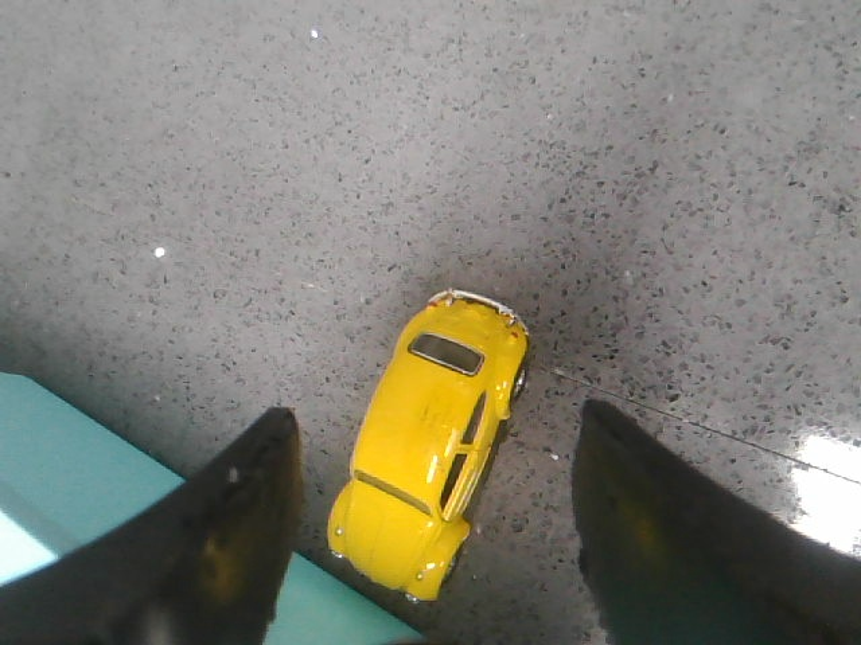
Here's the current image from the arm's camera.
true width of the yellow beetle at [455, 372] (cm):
4.7
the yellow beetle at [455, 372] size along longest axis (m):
0.108
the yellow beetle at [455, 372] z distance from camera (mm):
225
